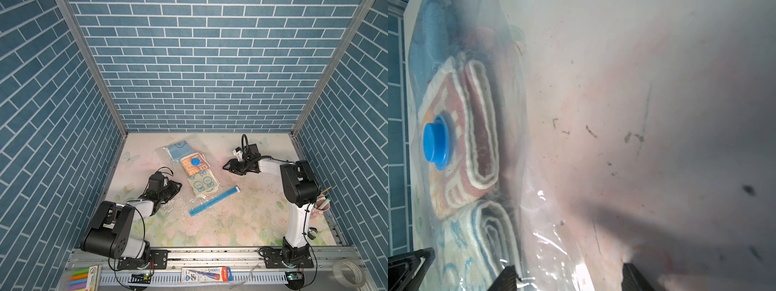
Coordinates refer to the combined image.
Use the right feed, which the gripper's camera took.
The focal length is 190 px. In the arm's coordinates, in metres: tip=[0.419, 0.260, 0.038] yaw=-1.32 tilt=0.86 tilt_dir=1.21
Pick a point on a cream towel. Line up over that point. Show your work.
Cream towel: pixel (466, 252)
Spot straight below the gripper: (592, 257)
Offset right in the picture ≈ -0.126 m
Offset up in the picture ≈ -0.029 m, ignoring height (the point only appears above the landing spot because of the viewpoint)
Picture right, in the arm's axes = (cos(yaw), sin(yaw)) = (cos(-1.32), sin(-1.32)) = (0.248, -0.969)
Picture up, in the arm's axes = (-sin(yaw), cos(yaw)) = (0.969, 0.248)
Move = offset right * picture right + offset up * picture up = -0.126 * (0.248, -0.969) + (-0.029) * (0.969, 0.248) = (-0.059, 0.115) m
New position = tip + move = (0.419, 0.260) + (-0.059, 0.115) = (0.360, 0.375) m
Length of the move = sqrt((-0.059)^2 + 0.115^2) = 0.129 m
Lined up already (within 0.02 m)? 0.129 >= 0.02, so no
